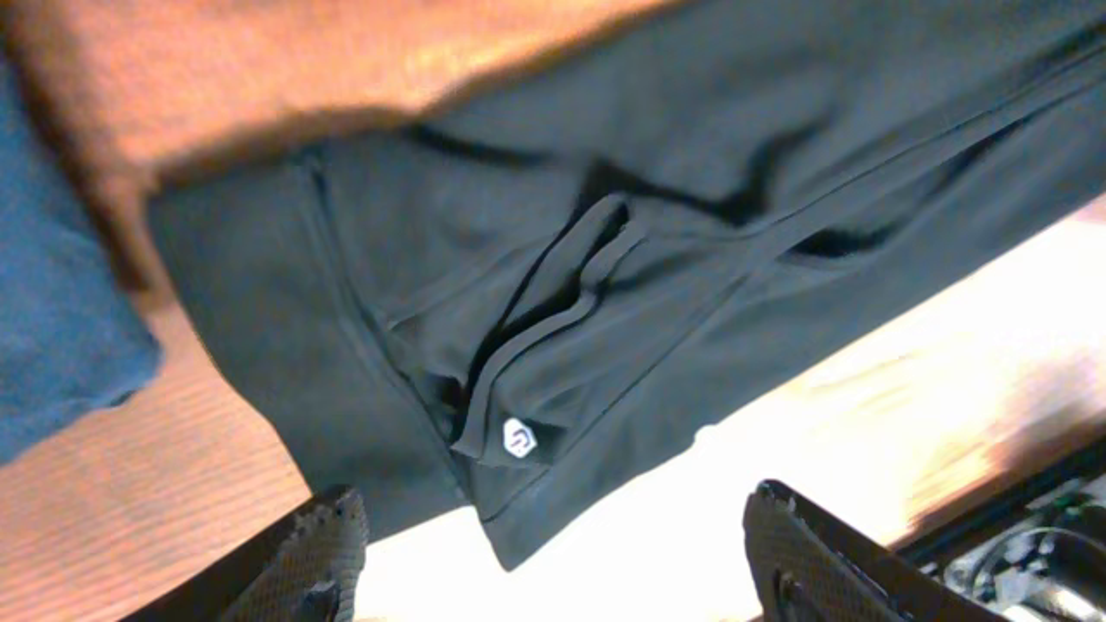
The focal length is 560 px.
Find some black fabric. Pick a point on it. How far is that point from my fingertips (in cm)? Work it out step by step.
Where the fingertips would meet: at (551, 510), depth ≈ 9.5 cm
Black fabric: at (574, 260), depth ≈ 26.4 cm
Ahead = object depth - fingertip depth = 26.4 - 9.5 = 16.9 cm
Right of the fingertips ≈ 0.9 cm
Down from the fingertips ≈ -5.8 cm
Straight-line distance = sqrt(ahead^2 + right^2 + down^2) = sqrt(16.9^2 + 0.9^2 + (-5.8)^2) = 17.9 cm
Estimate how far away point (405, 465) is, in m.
0.29
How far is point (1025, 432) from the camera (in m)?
0.40
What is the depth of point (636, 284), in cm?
27.1
